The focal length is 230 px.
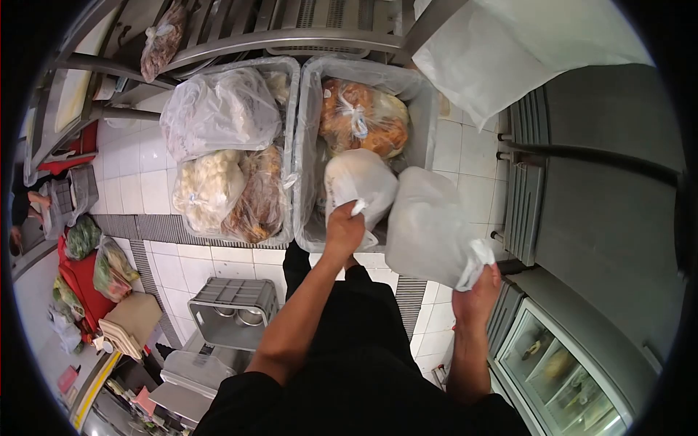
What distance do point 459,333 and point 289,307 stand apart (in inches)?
11.54

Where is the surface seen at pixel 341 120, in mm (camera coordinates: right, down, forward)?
(-25, -292, 574)

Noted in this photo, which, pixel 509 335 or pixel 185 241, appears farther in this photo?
pixel 185 241

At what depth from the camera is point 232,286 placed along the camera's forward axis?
1.207 m

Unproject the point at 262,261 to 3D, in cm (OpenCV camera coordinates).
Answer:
(-53.4, 22.1, 128.3)

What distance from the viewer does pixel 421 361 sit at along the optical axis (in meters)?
1.706

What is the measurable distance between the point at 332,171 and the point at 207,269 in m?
1.264

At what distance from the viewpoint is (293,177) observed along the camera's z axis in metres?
0.541

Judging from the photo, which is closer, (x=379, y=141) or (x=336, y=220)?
(x=336, y=220)

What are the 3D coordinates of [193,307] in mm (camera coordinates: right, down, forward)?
(-959, 499, 1054)

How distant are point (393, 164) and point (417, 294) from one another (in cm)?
98.5

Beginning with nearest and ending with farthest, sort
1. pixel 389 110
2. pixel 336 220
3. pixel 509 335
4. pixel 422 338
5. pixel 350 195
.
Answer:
pixel 336 220
pixel 350 195
pixel 389 110
pixel 509 335
pixel 422 338

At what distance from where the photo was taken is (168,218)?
3.776 feet

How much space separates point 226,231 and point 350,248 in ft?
1.202

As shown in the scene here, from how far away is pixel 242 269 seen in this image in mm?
1297

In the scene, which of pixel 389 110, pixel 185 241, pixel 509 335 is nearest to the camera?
pixel 389 110

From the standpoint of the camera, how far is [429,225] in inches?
13.88

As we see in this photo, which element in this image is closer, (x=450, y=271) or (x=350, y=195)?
(x=450, y=271)

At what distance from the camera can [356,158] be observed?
520mm

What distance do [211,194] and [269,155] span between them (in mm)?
183

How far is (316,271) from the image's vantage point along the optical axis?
37.5 centimetres

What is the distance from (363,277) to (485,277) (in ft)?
2.531

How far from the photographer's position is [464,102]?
0.429 meters
